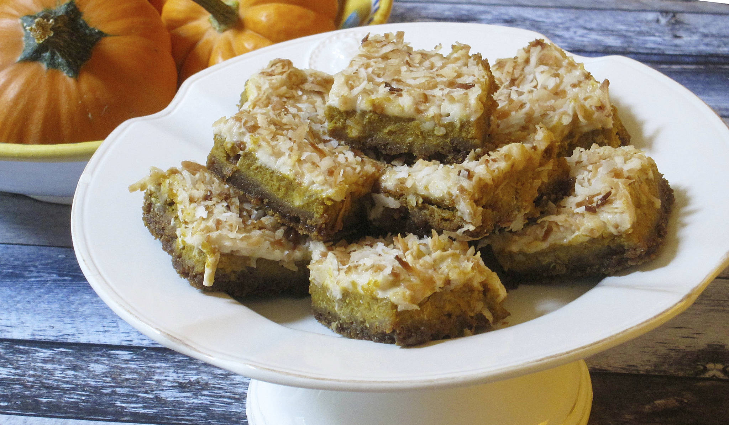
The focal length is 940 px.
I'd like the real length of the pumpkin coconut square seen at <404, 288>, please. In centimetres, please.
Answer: Somewhere around 6.2cm.
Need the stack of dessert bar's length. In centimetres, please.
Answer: I make the stack of dessert bar about 17.5cm.
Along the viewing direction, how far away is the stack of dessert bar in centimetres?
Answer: The stack of dessert bar sits about 30.9cm away.
